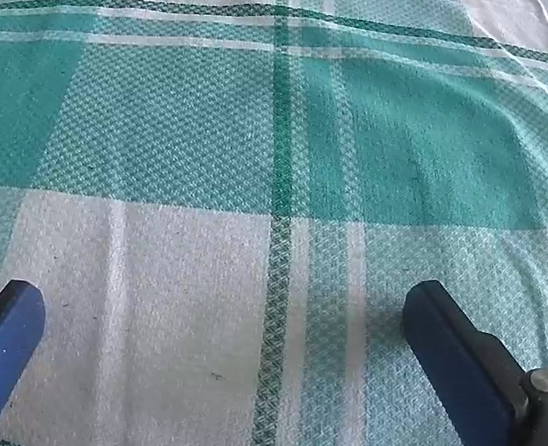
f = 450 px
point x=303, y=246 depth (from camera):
0.127 m
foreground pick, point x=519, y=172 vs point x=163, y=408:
point x=163, y=408
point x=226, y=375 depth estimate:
0.107 m
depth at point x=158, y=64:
0.156 m
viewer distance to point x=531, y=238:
0.134 m
